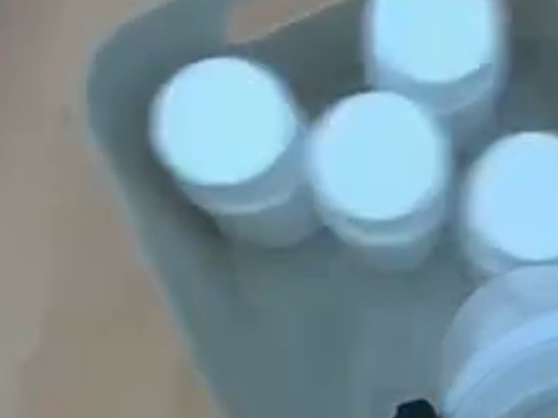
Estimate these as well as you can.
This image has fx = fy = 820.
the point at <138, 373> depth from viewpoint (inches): 11.8
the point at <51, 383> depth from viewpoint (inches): 12.0
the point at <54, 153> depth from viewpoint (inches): 13.0
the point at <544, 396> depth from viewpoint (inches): 3.2
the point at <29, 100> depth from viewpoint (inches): 13.3
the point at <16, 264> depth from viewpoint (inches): 12.6
